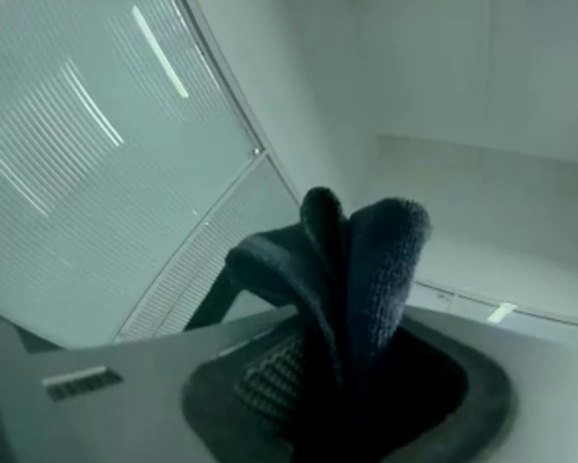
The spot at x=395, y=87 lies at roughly 1.86 meters from the camera.
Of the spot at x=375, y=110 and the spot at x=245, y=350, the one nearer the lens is the spot at x=245, y=350.
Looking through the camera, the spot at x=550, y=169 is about 1.44 meters away.
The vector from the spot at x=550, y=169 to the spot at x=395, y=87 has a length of 1.68 meters.
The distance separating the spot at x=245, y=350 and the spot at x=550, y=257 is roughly 2.39 meters.
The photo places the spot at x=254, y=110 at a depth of 1.30 meters.
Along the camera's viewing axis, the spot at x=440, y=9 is 1.08 meters out.
